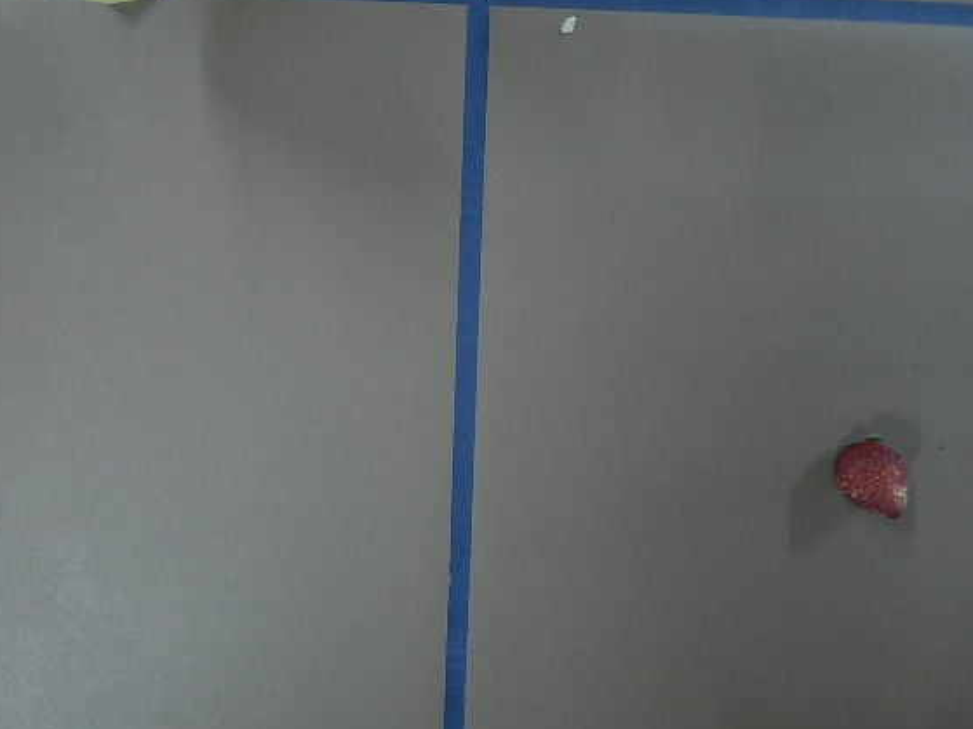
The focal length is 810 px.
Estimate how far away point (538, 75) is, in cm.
35.1
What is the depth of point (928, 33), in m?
0.353
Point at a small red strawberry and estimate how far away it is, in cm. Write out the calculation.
Pixel: (872, 474)
Edge pixels: (872, 437), (872, 508)
Size in pixels = 508 - 437 = 71 px
True size ≈ 3.1 cm
Depth = focal length * true size / size in pixels = 810 * 3.1 / 71 = 35.4 cm
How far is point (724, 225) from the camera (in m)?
0.361
